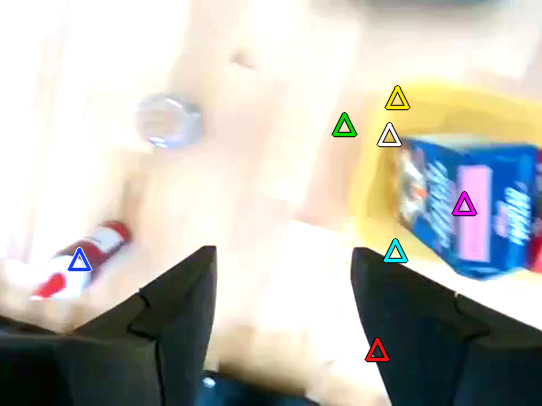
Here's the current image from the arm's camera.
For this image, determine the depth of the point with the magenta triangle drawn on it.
Approximately 208 millimeters.
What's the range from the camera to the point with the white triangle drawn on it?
About 322 millimeters.
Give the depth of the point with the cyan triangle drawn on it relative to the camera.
345 millimeters.
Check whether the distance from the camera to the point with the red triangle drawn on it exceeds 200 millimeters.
No.
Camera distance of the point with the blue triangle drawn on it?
262 millimeters or so.
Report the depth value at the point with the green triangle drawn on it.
Maybe 320 millimeters.
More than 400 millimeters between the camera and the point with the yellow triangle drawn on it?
No.
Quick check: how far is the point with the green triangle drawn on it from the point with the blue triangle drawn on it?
Best guess: 239 millimeters.
